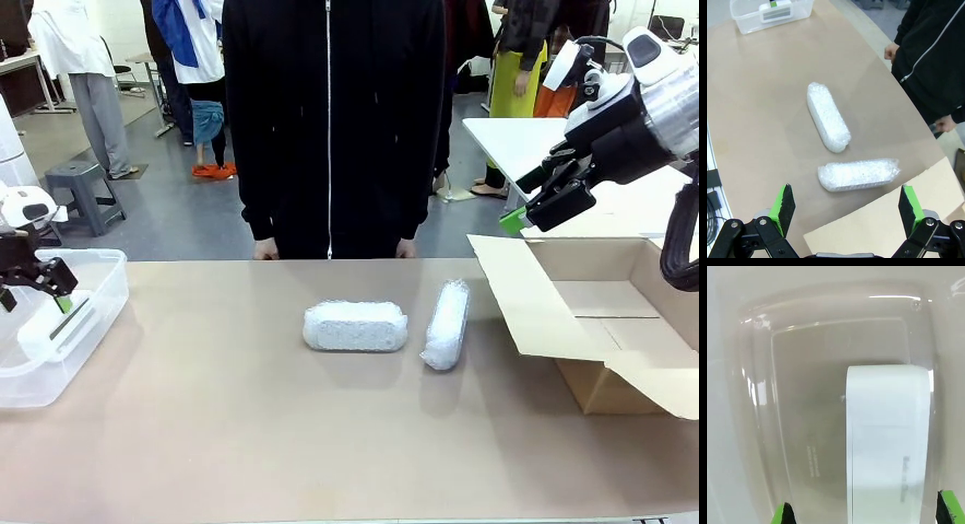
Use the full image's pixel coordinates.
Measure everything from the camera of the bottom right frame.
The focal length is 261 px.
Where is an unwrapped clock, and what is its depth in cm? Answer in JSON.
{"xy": [887, 471], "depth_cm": 14.9}
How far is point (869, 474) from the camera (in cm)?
15.0
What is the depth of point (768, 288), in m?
0.178
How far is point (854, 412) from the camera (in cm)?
14.2
